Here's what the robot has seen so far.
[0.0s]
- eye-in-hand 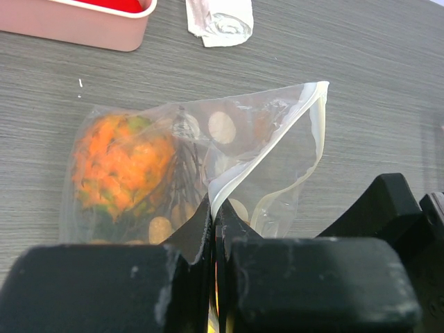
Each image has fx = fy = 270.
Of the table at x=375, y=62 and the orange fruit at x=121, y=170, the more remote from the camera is the table.
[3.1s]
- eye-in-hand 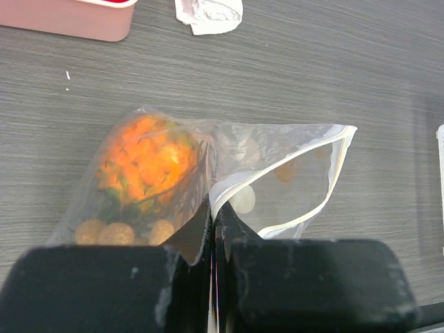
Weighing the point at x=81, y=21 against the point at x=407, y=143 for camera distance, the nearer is the point at x=81, y=21.
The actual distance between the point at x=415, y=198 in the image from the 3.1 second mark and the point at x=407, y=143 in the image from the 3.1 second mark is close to 107 millimetres.
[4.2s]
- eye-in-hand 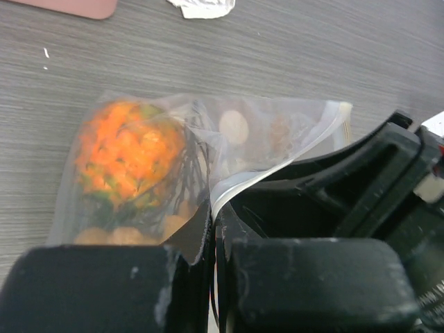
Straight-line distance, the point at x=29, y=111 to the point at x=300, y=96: 372 millimetres.
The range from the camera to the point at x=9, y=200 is 266 millimetres.
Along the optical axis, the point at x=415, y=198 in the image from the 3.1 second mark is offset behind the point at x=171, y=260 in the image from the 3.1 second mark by 478 millimetres.
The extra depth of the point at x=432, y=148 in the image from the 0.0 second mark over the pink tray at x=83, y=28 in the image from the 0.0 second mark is 250 millimetres.
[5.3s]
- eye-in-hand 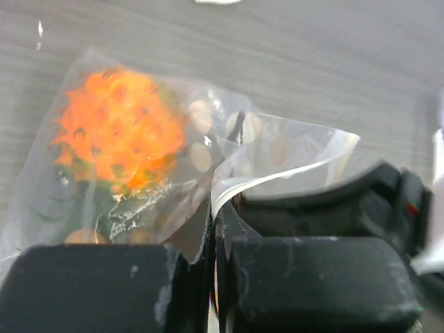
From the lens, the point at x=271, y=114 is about 374 millimetres away.
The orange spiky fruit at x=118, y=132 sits 256 millimetres from the camera.
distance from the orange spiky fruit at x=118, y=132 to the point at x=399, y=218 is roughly 230 millimetres
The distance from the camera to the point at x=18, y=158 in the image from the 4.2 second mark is 273 millimetres.
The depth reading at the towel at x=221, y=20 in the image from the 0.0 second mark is 364 millimetres.
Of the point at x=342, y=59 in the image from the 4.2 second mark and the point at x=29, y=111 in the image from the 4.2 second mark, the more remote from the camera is the point at x=342, y=59 in the image from the 4.2 second mark.
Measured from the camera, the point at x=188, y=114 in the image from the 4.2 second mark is 352 millimetres away.
